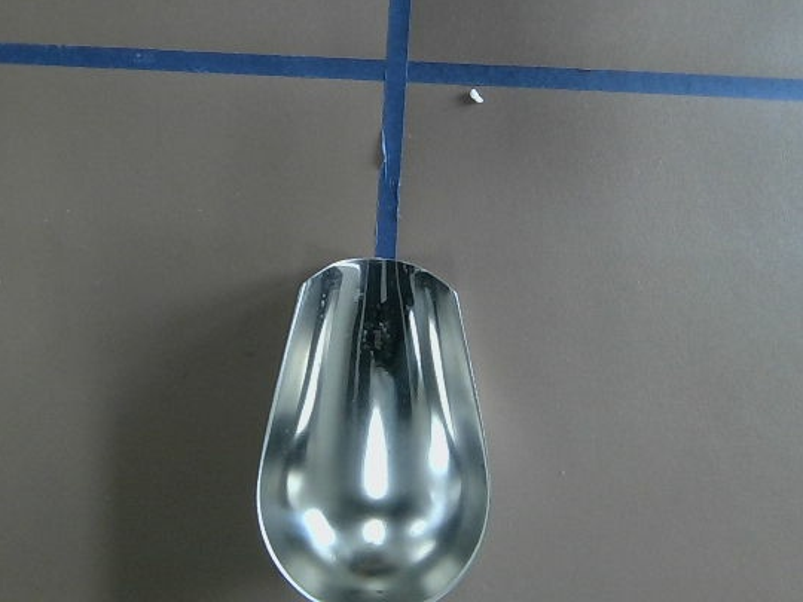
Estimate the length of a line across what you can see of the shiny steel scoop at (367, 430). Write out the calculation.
Actual size ≈ 9.4 cm
Edges: (268, 430), (482, 430)
Apparent size = 482 - 268 = 214 px
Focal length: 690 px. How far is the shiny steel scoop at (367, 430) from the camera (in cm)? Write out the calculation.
Depth = focal length × actual size / apparent size = 690 × 9.4 / 214 = 30.3 cm
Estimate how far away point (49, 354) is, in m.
0.331
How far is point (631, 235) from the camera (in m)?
0.325
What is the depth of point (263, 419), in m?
0.329
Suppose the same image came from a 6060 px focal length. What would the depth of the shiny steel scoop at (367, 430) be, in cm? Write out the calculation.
Depth = focal length × actual size / apparent size = 6060 × 9.4 / 214 = 266.2 cm
